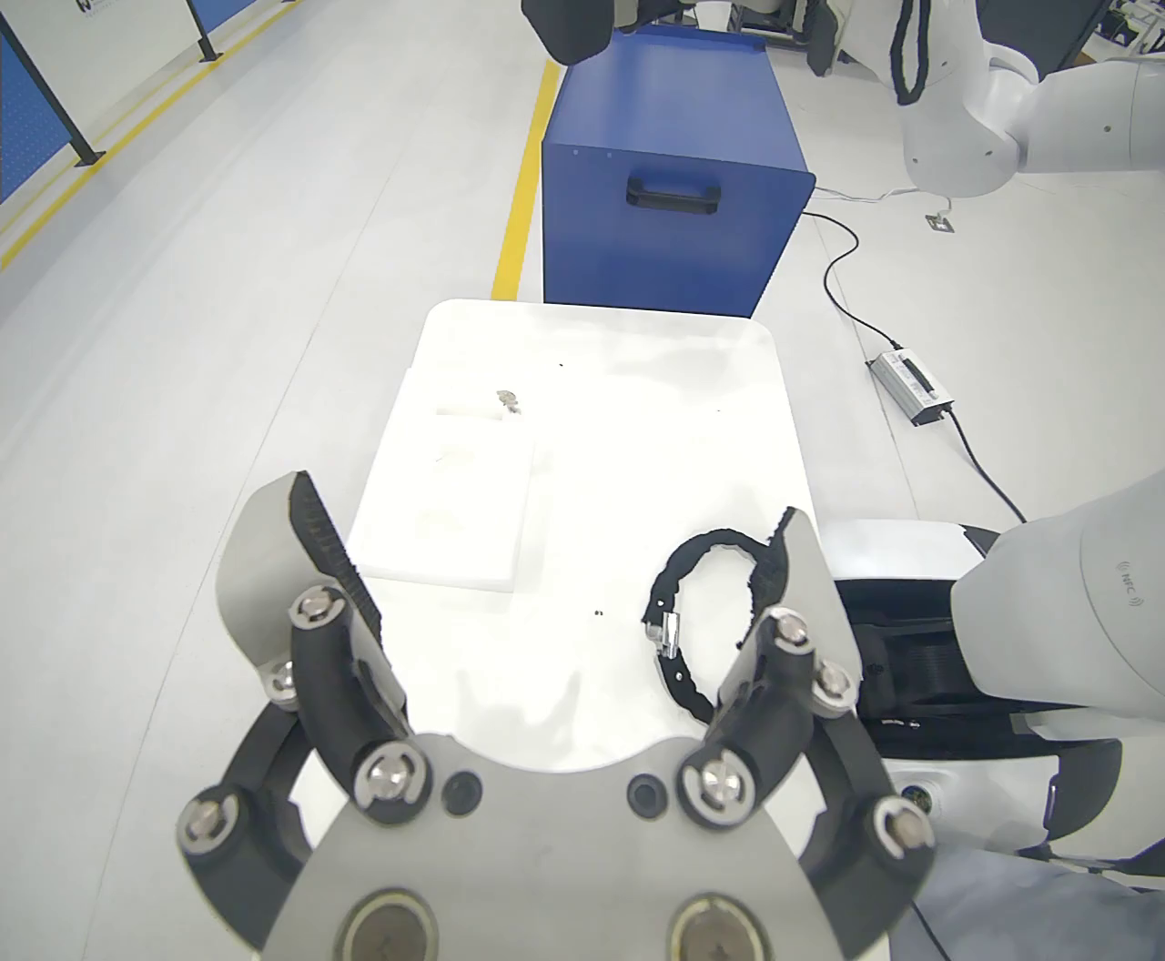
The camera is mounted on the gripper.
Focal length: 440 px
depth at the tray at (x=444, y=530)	526 mm.
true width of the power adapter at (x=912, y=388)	156 mm.
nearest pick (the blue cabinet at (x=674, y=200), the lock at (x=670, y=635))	The lock.
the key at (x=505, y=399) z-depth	620 mm.
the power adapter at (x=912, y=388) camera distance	1424 mm.
